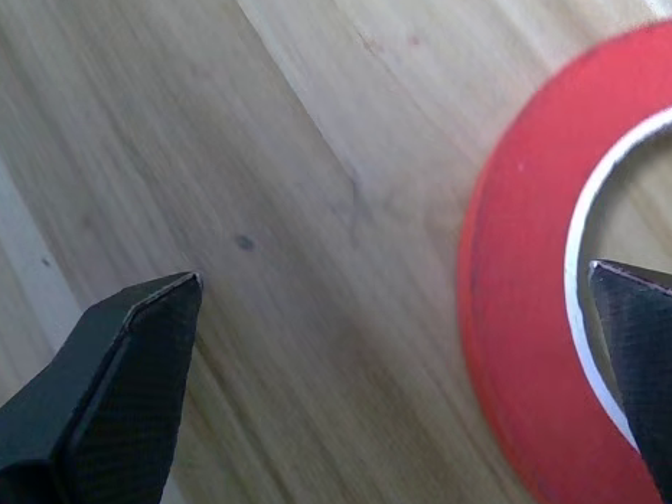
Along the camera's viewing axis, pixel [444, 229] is 0.113 m out.
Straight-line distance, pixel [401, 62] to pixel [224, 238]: 0.053 m.
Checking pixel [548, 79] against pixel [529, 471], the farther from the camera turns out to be pixel [548, 79].
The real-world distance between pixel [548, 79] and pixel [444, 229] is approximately 0.041 m.
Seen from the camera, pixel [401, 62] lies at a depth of 0.121 m.
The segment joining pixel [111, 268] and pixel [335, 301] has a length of 0.043 m.
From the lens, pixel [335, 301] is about 0.109 m away.
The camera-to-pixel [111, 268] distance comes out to 0.108 m.
